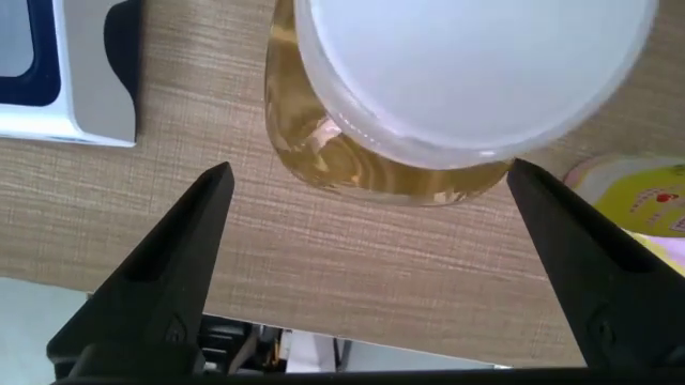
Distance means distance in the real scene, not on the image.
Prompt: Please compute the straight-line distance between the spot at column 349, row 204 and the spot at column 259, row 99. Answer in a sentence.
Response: It comes to 8.2 centimetres.

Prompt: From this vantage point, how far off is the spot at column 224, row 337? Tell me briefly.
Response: About 79.0 centimetres from the camera.

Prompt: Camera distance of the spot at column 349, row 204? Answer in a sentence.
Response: That's 21.4 centimetres.

